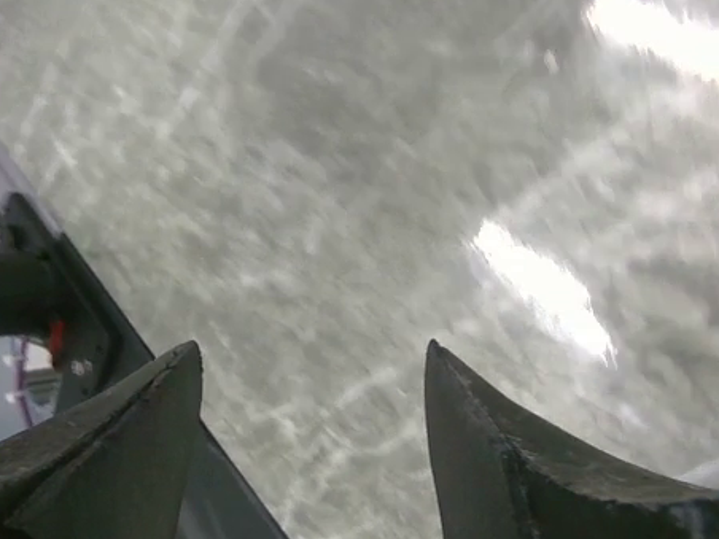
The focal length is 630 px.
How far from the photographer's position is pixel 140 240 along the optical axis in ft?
1.31

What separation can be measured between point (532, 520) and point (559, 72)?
0.19 m

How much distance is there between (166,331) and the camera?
38.3 centimetres

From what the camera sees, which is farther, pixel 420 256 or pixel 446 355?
pixel 420 256

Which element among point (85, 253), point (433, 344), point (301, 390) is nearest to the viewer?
point (433, 344)

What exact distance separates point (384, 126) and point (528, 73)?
66mm

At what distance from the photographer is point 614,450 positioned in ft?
0.70

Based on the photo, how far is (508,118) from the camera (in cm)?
23.5

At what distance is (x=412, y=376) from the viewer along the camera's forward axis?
26.6 centimetres

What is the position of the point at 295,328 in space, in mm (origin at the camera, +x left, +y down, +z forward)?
(32, 29, 310)

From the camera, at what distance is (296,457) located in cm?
31.2

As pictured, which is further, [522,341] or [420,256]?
[420,256]

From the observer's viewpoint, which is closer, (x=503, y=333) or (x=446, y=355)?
(x=446, y=355)

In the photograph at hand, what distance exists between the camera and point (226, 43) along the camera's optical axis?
0.34 m

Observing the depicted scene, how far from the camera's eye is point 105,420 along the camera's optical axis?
0.305 ft

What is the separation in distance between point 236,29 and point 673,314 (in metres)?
0.25

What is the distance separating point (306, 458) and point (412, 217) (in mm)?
133

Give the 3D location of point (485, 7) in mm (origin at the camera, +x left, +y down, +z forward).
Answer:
(-47, -99, 239)

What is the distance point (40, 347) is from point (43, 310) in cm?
5.4

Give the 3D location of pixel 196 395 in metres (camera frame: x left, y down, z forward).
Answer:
(0.038, 0.029, 0.142)

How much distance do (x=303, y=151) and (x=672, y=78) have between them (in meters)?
0.16

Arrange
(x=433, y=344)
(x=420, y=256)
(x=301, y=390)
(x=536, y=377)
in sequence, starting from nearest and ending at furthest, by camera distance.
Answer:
(x=433, y=344) < (x=536, y=377) < (x=420, y=256) < (x=301, y=390)

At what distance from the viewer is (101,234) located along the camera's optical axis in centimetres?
43.0
